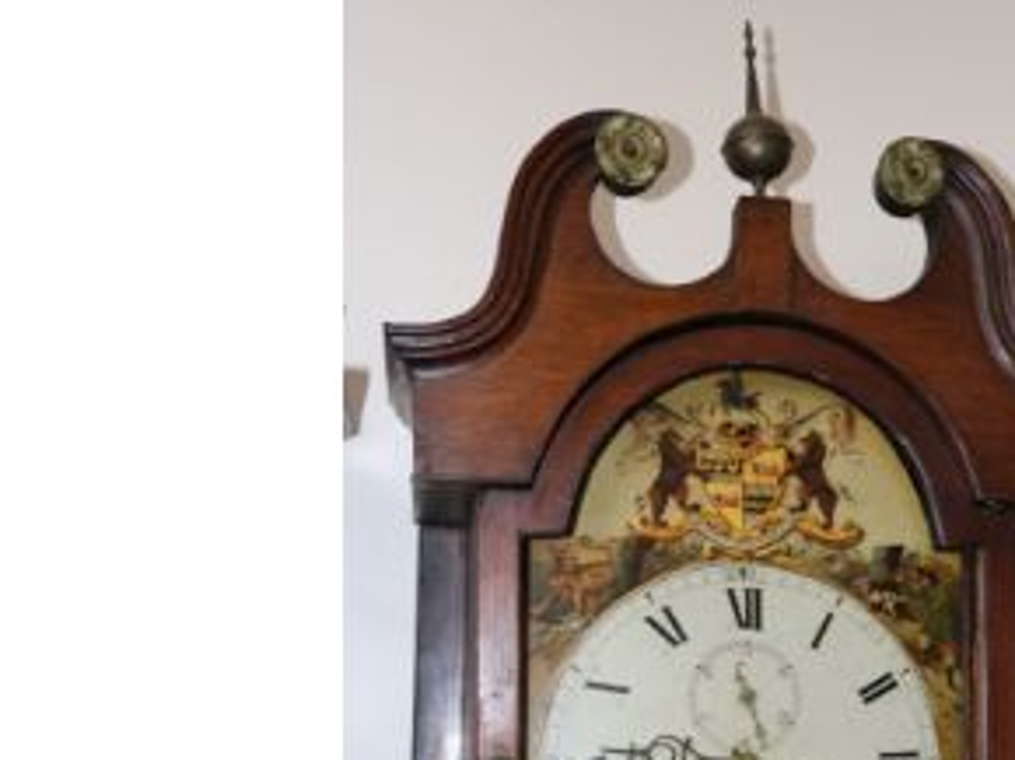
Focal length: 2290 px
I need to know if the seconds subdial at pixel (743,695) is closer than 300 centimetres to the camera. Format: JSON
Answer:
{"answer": true}
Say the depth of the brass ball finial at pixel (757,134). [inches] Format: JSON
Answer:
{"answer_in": 67.2}
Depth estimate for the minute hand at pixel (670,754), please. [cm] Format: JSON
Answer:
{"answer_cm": 168.6}
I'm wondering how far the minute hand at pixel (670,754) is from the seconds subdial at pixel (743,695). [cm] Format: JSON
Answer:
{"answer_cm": 7.1}
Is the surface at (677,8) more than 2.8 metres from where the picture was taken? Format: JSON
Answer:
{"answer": false}
